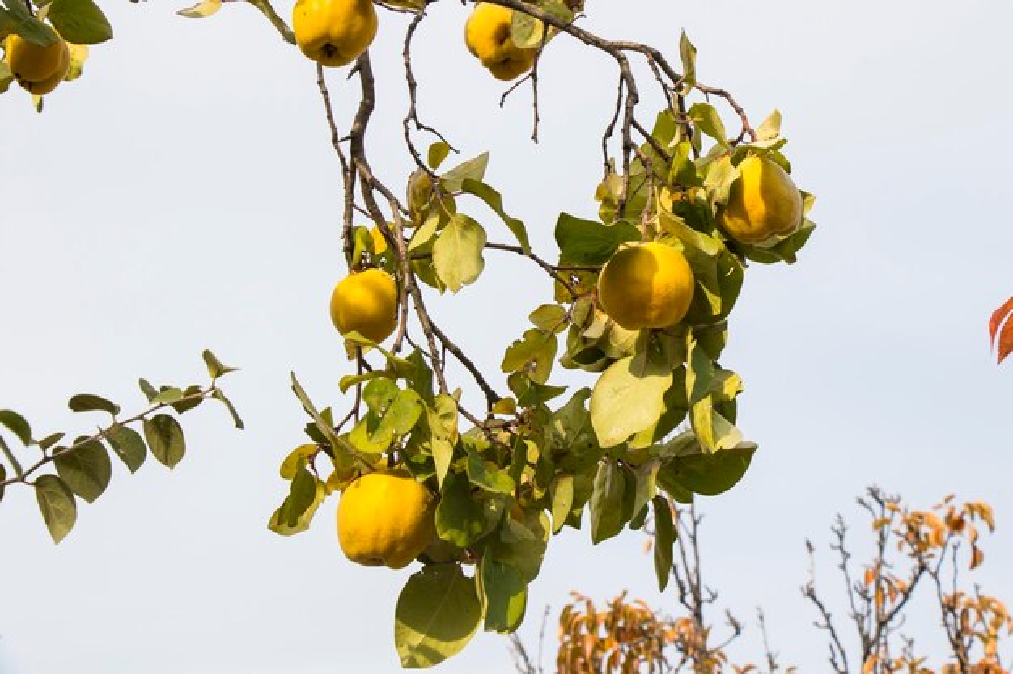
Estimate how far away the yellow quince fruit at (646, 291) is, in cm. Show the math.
Endpoints: (597, 286), (695, 286)
True size ≈ 7.9 cm
Size in the image = 695 - 597 = 98 px
Focal length ≈ 3750 px
Distance from the camera = focal length · true size / size in the image = 3750 · 7.9 / 98 = 302.3 cm
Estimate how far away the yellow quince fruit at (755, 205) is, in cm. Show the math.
Endpoints: (760, 155), (760, 244)
True size ≈ 7.4 cm
Size in the image = 244 - 155 = 89 px
Distance from the camera = focal length · true size / size in the image = 3750 · 7.4 / 89 = 311.8 cm
